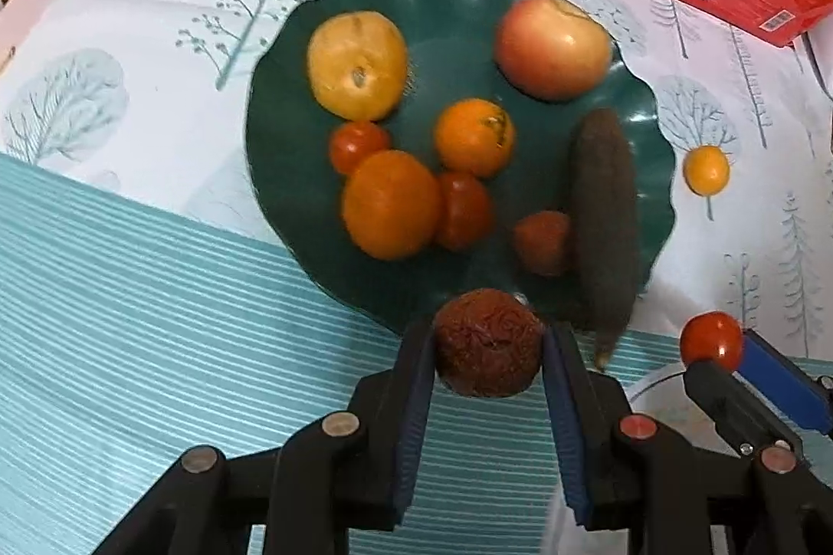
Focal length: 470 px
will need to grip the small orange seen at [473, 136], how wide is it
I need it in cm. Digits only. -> 3.8
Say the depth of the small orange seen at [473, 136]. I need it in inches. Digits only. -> 8.6
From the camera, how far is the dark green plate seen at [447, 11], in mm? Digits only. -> 283
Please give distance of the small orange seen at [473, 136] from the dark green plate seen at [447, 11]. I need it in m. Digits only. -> 0.116
